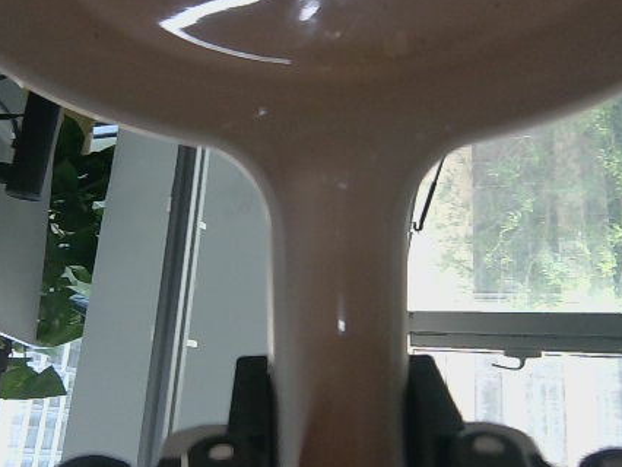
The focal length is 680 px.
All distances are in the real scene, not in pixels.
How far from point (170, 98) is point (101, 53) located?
2.1cm

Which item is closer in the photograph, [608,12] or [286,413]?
[286,413]

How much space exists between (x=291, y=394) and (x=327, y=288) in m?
0.02

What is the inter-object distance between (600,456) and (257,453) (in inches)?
2.11

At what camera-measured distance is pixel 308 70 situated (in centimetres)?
16.5

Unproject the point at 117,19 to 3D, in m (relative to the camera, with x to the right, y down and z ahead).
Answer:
(-0.047, -0.052, 0.164)

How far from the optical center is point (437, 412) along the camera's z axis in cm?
12.5

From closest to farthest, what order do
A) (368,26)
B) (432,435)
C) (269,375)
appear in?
(432,435) < (269,375) < (368,26)

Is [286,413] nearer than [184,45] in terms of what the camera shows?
Yes

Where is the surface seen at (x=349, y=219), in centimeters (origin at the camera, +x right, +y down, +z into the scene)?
(0.8, -0.3, 13.5)

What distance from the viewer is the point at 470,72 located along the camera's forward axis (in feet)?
0.52

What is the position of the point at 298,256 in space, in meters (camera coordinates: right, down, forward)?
(-0.002, 0.004, 0.135)

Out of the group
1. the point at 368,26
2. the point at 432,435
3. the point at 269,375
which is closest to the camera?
the point at 432,435

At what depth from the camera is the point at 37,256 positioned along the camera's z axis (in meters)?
0.86

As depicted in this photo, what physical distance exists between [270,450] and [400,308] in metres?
0.04

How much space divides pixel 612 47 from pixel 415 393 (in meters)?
0.08

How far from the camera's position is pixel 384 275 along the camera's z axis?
0.438 feet

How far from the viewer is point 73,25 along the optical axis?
0.16 m

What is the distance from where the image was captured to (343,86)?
158mm

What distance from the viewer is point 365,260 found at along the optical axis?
133mm

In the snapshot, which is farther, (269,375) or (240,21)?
(240,21)

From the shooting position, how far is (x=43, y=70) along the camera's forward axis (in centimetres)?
14.5
